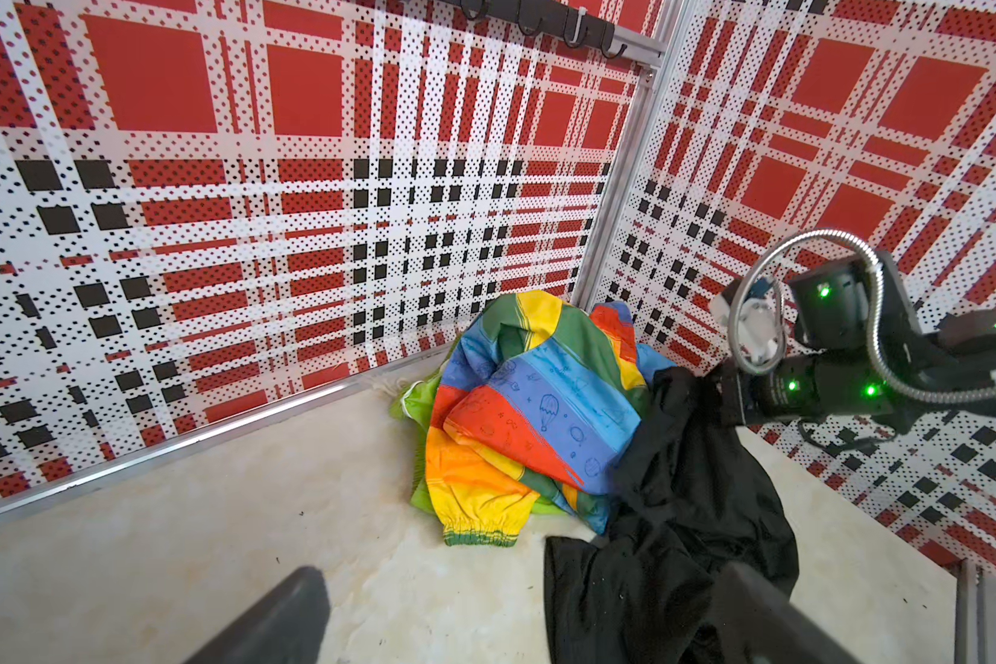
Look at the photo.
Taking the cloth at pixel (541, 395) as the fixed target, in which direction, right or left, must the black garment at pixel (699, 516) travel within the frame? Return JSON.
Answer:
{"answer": "left"}
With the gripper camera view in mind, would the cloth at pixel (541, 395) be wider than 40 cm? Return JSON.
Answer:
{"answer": false}
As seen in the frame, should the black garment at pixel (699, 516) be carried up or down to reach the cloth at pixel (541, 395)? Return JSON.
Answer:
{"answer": "up"}
